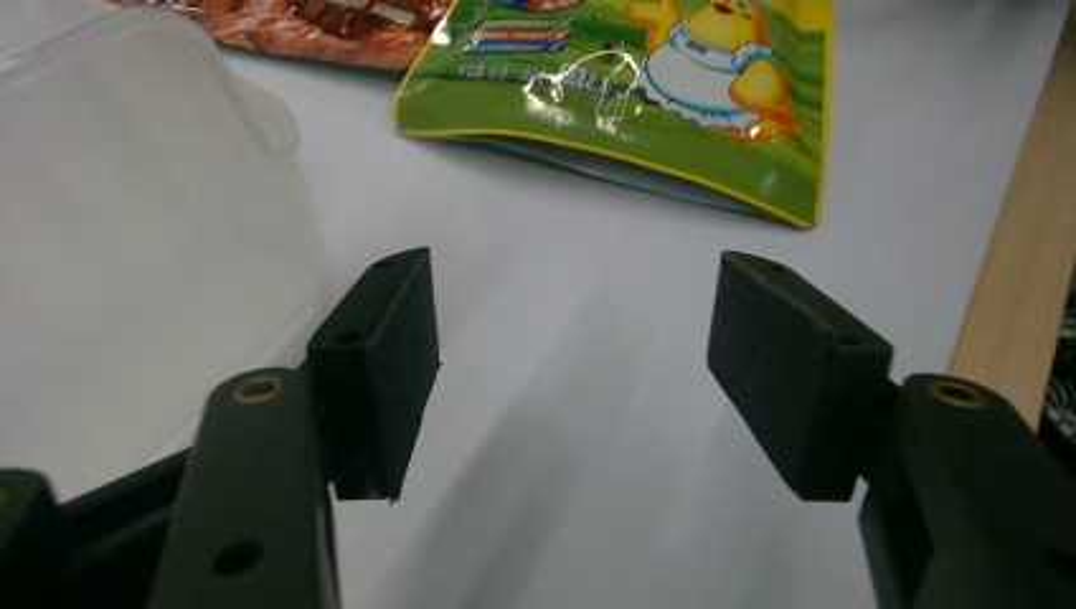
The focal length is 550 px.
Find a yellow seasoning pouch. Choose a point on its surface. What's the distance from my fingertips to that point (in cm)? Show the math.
Where the fingertips would meet: at (587, 314), depth ≈ 11.2 cm
Yellow seasoning pouch: at (663, 95), depth ≈ 18.4 cm
Ahead = object depth - fingertip depth = 18.4 - 11.2 = 7.2 cm
Right of the fingertips ≈ 3.2 cm
Down from the fingertips ≈ -7.2 cm
Distance = √(ahead² + right² + down²) = √(7.2² + 3.2² + (-7.2)²) = 10.7 cm
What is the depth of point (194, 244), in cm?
11.0
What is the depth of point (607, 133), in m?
0.178
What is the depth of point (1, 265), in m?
0.082
